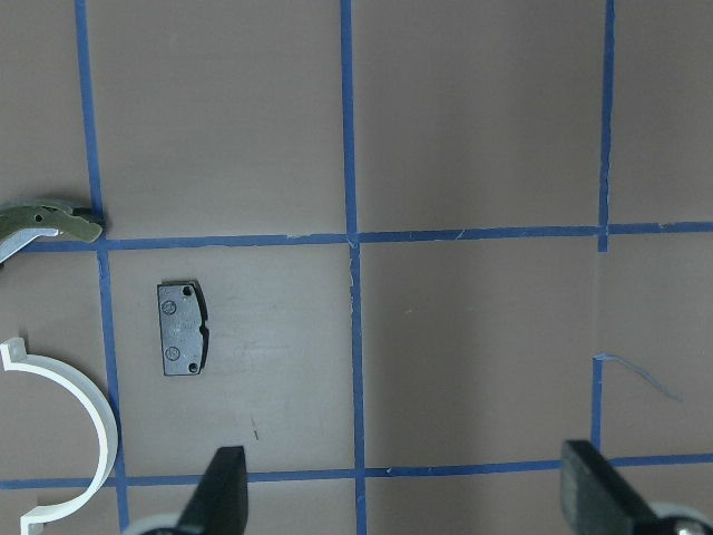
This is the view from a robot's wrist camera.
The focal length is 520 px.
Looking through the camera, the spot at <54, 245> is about 48.8 centimetres away.
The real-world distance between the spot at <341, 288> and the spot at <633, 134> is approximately 31.5 centimetres.
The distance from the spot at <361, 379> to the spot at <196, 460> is 18.6 centimetres.
